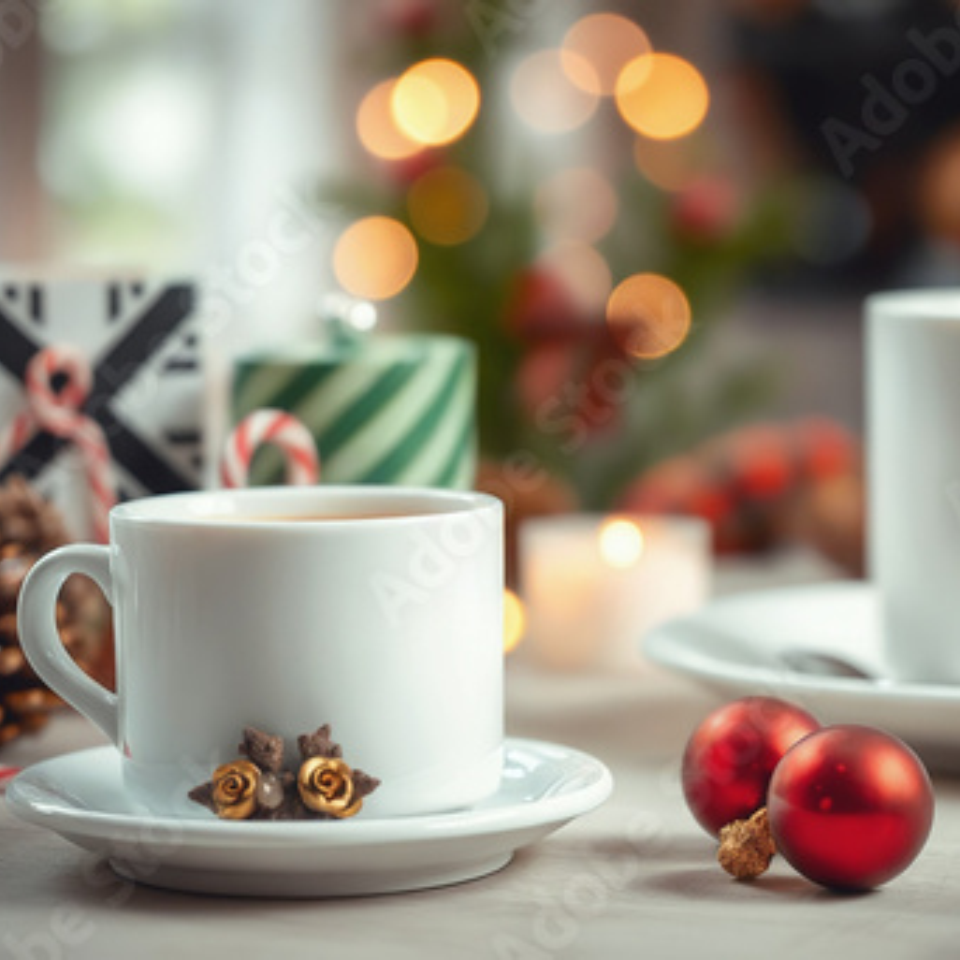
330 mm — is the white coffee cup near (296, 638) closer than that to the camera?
nope
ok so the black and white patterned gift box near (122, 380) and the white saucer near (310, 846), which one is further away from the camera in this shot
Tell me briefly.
The black and white patterned gift box, I'd say.
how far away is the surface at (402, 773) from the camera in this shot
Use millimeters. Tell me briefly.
Close to 706 mm.
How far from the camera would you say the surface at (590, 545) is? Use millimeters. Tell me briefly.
Around 1004 mm.
